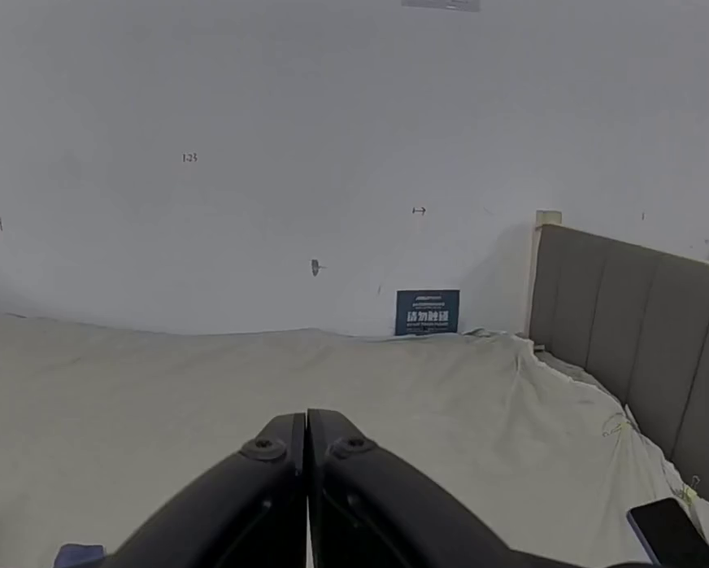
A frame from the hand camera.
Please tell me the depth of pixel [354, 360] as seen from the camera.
About 1040 mm.
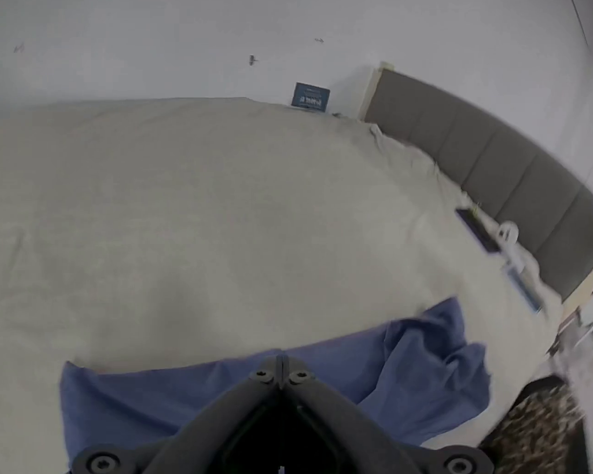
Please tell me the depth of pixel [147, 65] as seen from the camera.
About 738 mm.
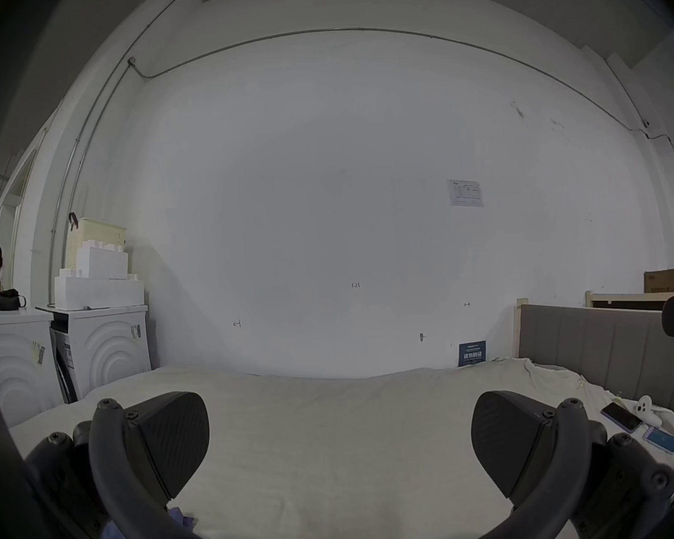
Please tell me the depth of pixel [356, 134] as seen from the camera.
About 1263 mm.
